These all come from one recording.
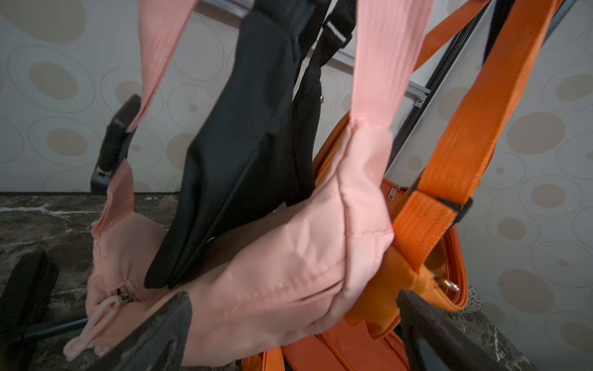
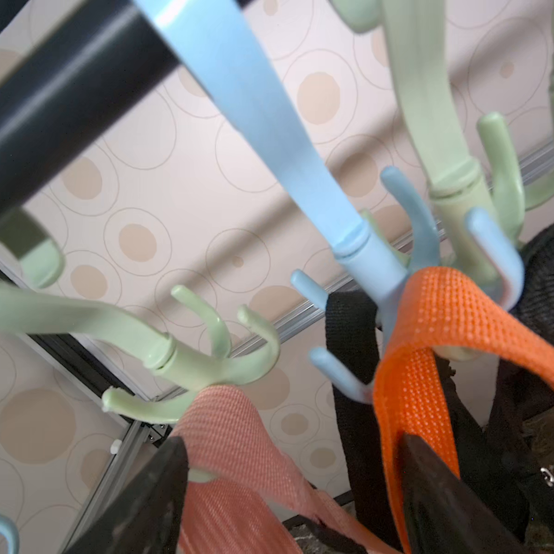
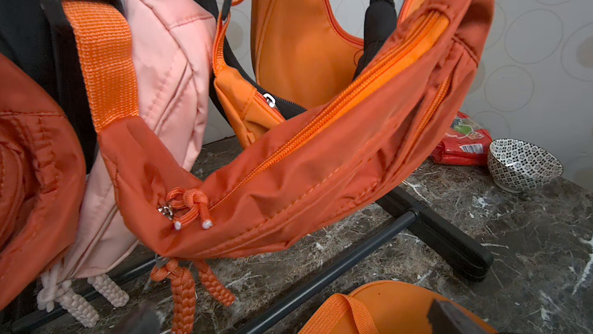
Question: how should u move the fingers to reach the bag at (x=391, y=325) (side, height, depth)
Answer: 12.1 centimetres right, 22.6 centimetres down, 15.0 centimetres forward

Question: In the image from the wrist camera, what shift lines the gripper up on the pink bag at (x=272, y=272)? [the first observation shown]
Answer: 1.1 centimetres left, 0.4 centimetres up

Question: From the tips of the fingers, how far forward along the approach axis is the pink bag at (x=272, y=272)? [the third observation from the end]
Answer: 1.3 centimetres

